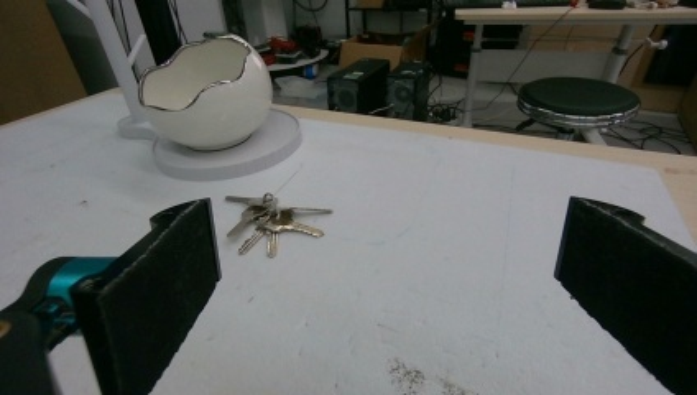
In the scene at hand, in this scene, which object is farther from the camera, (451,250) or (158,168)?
(158,168)

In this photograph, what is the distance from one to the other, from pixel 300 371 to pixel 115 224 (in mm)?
219

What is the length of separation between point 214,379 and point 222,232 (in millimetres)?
126

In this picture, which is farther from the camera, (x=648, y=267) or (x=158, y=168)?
(x=158, y=168)

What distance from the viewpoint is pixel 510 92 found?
7.795 feet

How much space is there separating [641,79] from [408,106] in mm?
1409

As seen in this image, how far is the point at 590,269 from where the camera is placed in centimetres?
8.1

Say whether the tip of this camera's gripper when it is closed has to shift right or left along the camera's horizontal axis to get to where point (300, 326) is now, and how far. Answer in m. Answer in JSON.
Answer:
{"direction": "left", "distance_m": 0.038}

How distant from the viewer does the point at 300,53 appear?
3005 mm

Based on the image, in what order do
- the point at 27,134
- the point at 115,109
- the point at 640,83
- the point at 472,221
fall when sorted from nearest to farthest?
the point at 472,221 → the point at 27,134 → the point at 115,109 → the point at 640,83

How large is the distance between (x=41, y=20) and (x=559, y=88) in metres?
2.05

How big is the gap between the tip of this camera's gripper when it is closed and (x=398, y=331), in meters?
0.12

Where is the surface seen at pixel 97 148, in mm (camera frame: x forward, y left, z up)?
(435, 307, 59)

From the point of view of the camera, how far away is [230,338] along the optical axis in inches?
8.24

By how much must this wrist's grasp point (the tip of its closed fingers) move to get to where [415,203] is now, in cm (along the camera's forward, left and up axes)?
(19.9, -4.9, 0.1)

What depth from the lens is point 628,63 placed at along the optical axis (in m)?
2.01

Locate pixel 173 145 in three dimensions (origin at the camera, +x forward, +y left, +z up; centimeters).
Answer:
(39.7, 19.5, 5.7)

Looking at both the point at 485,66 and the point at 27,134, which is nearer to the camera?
the point at 27,134

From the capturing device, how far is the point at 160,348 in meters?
0.07

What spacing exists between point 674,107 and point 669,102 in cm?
3.8

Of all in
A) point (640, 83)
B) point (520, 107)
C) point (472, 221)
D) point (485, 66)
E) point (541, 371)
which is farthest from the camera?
point (640, 83)

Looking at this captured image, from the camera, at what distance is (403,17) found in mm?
3043

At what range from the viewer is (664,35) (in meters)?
1.88

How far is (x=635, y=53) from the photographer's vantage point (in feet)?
6.50

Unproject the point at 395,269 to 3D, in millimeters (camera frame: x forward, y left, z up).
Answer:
(250, -33, -50)

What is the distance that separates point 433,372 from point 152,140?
42.2 centimetres

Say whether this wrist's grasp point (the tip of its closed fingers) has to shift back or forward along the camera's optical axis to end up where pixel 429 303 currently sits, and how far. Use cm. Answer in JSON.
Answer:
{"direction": "forward", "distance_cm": 11.2}
